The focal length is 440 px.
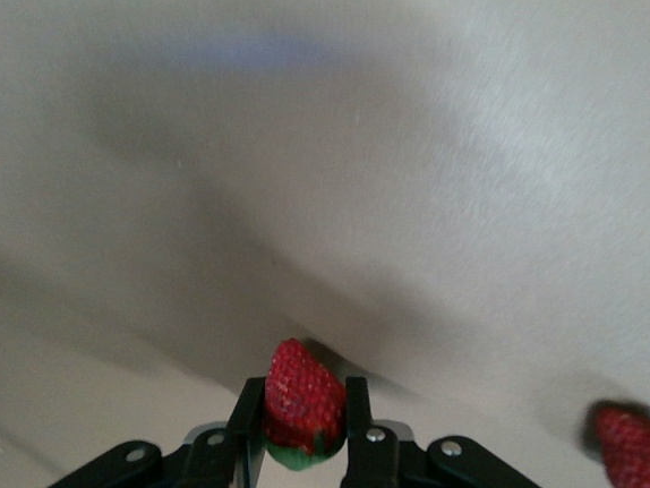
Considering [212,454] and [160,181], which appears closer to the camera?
[212,454]

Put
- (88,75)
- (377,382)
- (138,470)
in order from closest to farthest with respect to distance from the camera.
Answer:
(138,470), (88,75), (377,382)

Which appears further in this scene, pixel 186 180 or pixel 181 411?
pixel 181 411

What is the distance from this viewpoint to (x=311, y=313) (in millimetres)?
150

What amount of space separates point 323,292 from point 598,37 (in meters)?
0.109

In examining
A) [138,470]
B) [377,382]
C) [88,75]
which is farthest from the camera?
[377,382]

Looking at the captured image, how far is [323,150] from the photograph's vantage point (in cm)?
13.2

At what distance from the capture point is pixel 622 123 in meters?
0.123

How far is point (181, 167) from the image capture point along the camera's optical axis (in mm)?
137

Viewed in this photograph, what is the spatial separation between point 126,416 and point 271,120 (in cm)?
12.7

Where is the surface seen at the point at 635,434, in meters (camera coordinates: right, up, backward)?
(0.104, -0.064, -0.143)

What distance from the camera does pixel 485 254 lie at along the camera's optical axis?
139 mm

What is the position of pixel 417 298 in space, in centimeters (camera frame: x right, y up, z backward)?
(3.1, -1.8, -14.6)

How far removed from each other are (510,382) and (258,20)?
0.143 meters

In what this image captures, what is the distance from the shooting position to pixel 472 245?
5.43 inches

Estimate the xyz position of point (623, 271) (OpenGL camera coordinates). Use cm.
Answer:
(9.6, -0.9, -13.7)

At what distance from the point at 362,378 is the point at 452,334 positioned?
0.035m

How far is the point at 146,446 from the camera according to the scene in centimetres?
11.5

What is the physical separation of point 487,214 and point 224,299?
0.091 meters

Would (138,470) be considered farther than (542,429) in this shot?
No

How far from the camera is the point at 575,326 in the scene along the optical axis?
0.474 feet

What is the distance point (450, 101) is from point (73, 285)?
13.9 cm

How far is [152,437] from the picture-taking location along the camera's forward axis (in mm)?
175
